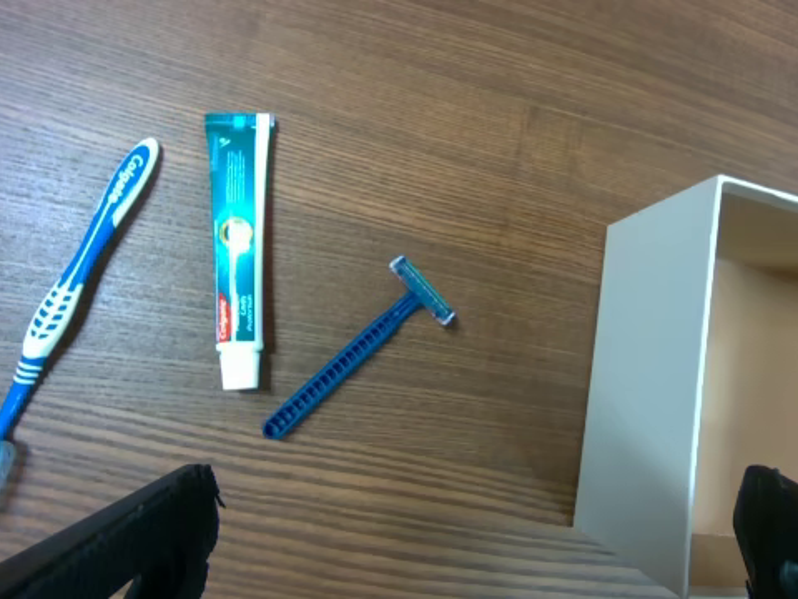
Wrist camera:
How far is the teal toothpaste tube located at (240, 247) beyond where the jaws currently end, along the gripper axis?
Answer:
That'd be 17.7 cm.
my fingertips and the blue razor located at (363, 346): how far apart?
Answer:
Something like 19.9 cm.
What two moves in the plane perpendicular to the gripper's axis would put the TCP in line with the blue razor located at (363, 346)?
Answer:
The gripper should go 6.1 cm left and 7.5 cm down.
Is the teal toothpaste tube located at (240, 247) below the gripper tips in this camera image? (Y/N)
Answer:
N.
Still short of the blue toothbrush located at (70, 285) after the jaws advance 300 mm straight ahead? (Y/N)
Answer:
N
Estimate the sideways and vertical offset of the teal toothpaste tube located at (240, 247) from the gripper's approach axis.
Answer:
Move 11.7 cm left and 2.0 cm down.
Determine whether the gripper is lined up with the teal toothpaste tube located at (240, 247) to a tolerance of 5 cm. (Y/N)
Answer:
N
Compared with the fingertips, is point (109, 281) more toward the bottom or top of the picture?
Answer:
Point (109, 281) is closer to the top edge than the fingertips.
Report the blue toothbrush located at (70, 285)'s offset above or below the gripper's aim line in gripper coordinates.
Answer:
It's 3.0 cm down.
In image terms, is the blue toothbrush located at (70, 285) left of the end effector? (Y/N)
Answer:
Y
